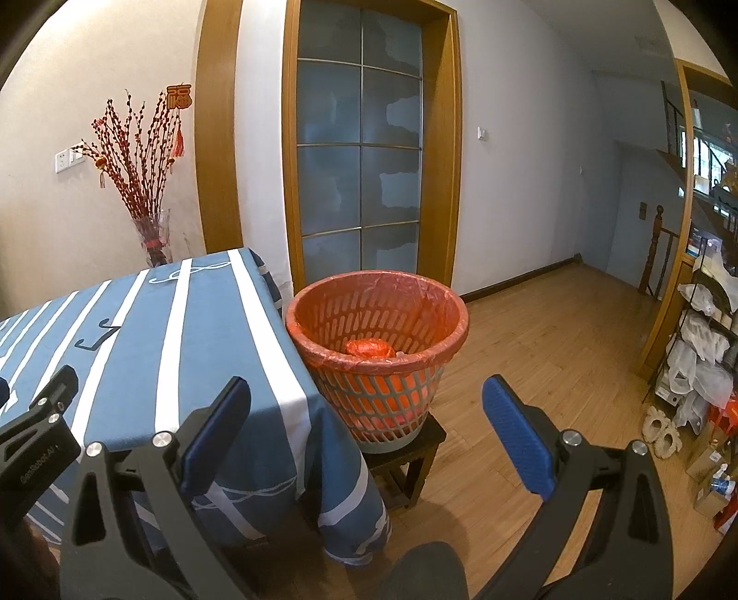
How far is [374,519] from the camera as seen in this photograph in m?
0.358

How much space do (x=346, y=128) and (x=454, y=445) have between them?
1623mm

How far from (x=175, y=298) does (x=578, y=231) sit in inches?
153.20

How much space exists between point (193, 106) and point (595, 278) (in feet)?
12.453

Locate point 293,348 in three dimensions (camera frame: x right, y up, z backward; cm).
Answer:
(-8.6, -5.5, -31.9)

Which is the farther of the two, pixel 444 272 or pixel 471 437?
pixel 444 272

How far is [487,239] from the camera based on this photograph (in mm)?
1875

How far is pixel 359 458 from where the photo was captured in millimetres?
308

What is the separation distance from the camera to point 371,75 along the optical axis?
1.253 meters

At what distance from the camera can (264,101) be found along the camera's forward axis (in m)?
0.863

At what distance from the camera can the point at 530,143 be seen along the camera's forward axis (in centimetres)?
172.4

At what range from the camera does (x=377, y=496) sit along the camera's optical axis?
0.362 meters

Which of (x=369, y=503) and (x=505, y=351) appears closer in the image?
(x=369, y=503)

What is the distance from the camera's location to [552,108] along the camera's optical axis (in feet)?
5.622

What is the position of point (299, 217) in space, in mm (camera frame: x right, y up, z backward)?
(-290, 357, -1147)

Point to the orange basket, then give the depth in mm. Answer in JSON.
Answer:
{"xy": [442, 303], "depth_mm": 478}

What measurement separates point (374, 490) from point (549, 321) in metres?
1.908

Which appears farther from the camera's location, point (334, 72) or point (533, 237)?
point (533, 237)
